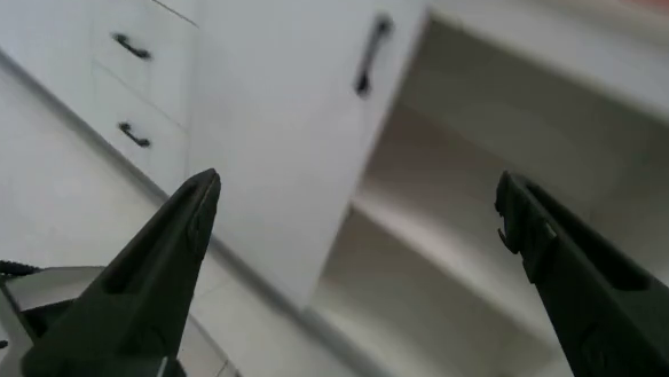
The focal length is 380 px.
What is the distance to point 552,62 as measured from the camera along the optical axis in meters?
0.364

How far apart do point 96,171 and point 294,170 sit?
745mm

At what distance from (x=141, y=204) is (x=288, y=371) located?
601mm

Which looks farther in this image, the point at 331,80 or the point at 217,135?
the point at 217,135

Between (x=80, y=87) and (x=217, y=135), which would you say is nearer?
(x=217, y=135)

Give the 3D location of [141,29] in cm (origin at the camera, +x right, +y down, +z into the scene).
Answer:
(-40.6, -33.5, 78.1)

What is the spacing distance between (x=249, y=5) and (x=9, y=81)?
1.231 meters

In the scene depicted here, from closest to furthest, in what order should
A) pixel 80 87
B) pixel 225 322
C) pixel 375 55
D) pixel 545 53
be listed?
1. pixel 545 53
2. pixel 375 55
3. pixel 225 322
4. pixel 80 87

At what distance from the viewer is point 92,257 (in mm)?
862

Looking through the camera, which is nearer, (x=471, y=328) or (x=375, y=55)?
(x=375, y=55)

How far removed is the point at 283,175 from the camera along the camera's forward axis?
0.683 metres

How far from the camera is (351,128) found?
0.550 metres

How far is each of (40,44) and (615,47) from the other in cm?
135.8

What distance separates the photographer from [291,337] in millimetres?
825

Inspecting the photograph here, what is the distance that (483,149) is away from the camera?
0.814 meters

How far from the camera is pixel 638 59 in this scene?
1.067ft

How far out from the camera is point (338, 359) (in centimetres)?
81.5

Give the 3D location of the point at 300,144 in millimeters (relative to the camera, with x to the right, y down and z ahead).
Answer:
(-57, -73, 627)

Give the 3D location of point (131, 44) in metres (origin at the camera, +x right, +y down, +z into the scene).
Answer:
(-0.450, -0.320, 0.822)

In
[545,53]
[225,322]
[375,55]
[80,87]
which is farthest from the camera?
[80,87]

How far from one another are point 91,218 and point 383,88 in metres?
0.845

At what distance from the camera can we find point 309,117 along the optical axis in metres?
0.593

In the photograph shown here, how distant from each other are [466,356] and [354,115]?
21.07 inches
